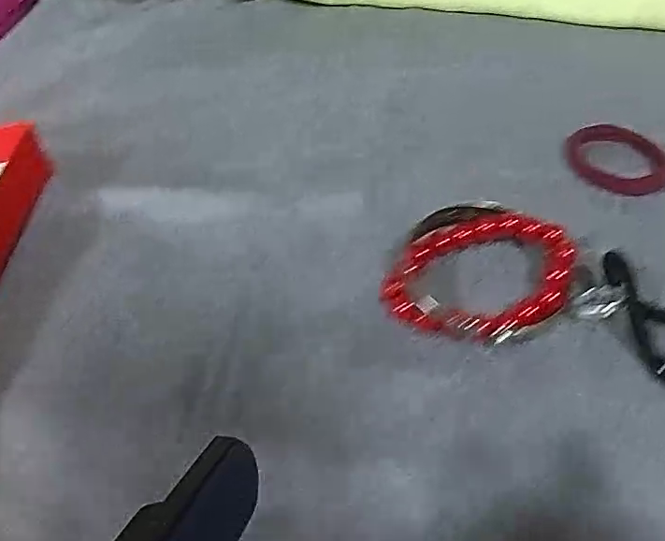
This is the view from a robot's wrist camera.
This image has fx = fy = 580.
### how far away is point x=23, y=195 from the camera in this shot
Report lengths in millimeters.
~253 mm

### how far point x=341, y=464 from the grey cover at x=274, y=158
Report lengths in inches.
~6.1 in

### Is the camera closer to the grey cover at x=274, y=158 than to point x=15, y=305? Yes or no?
no

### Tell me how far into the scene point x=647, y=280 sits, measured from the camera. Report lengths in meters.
~0.196 m

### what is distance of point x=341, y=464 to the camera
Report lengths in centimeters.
~16.5 cm

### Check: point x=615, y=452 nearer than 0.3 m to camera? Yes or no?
yes

